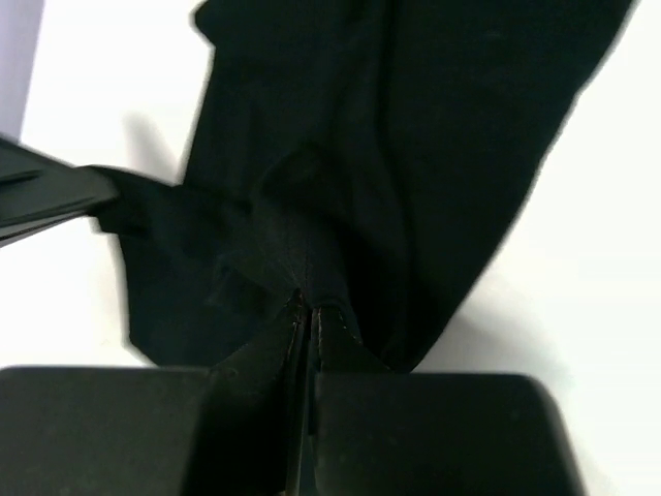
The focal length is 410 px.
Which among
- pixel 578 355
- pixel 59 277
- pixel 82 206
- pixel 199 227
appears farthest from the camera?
pixel 59 277

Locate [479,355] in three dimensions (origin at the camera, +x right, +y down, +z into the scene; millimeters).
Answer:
(77, 52, 207)

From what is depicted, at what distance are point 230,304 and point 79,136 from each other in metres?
0.266

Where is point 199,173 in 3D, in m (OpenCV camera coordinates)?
(-0.096, -0.059, 0.296)

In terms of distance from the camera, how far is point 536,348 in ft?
0.633

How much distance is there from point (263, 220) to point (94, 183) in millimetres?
94

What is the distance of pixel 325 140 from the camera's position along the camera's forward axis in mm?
234

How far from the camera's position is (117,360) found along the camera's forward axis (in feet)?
1.273

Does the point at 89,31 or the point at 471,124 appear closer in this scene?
the point at 471,124

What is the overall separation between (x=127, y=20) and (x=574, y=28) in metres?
0.350

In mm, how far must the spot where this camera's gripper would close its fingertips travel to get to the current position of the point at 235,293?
141

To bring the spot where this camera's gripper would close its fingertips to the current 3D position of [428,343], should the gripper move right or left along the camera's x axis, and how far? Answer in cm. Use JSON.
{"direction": "right", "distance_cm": 5.8}

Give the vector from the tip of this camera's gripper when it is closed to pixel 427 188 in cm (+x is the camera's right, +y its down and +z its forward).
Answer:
(5.6, -5.0, 5.8)

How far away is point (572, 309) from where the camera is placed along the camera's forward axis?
18.4 cm

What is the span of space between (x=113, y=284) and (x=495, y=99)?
0.360 meters

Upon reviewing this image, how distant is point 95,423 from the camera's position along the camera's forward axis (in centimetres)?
3.1

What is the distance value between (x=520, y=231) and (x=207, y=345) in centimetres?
22.8

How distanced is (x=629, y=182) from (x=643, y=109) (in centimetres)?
3.0

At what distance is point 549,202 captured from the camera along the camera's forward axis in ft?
0.611

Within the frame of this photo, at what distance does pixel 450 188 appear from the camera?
0.661 ft

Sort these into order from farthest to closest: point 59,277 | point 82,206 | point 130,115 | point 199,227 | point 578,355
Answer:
point 59,277
point 130,115
point 199,227
point 82,206
point 578,355

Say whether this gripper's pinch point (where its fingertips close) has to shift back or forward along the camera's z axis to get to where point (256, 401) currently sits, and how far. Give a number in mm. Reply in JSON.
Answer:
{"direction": "back", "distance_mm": 107}

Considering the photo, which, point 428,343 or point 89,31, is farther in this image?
point 89,31

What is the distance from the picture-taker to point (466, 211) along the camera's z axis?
20.0 centimetres

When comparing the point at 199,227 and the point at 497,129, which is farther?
the point at 199,227

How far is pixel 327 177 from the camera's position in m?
0.232

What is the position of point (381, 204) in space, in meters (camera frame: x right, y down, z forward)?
(0.027, -0.027, 0.217)
